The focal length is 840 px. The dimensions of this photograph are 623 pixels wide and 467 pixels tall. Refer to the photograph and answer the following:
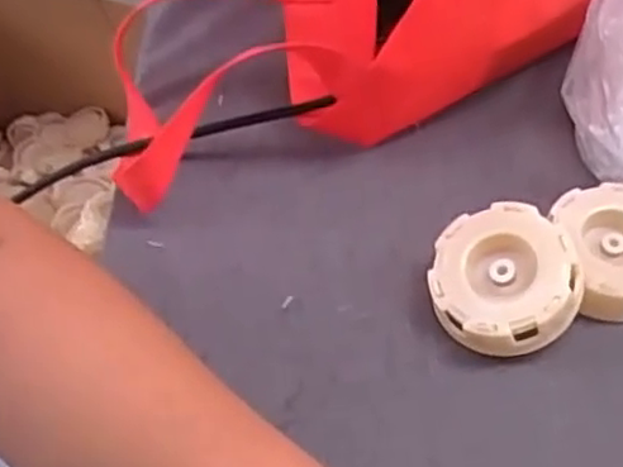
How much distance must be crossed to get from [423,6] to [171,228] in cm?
15.8

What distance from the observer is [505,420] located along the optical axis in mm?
353

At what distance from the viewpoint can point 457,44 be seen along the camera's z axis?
40.1 cm

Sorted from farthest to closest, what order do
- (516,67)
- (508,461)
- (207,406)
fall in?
1. (516,67)
2. (508,461)
3. (207,406)

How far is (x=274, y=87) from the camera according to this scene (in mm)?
474

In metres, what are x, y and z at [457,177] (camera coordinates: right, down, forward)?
(0.075, -0.029, 0.428)

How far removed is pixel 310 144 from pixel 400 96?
55 mm

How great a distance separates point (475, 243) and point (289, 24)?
16.3 cm

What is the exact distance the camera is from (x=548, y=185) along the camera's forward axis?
427 mm

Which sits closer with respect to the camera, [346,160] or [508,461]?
[508,461]

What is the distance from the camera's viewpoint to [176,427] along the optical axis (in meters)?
0.286

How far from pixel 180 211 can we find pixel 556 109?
202 mm

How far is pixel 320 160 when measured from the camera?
1.450 ft

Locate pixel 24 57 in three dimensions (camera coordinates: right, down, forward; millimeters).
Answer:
(-375, -231, 1151)

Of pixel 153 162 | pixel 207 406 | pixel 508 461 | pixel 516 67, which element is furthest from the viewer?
pixel 516 67

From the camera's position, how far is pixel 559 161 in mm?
431

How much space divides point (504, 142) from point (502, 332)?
0.412ft

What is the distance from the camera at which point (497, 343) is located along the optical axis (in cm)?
35.9

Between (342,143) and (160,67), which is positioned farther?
(160,67)

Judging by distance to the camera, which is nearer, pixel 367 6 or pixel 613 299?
pixel 613 299

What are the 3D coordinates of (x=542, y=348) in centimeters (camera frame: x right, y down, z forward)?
(10.2, 5.1, 36.5)

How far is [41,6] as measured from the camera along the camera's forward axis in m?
1.057

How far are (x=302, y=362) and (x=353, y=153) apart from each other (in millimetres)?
122
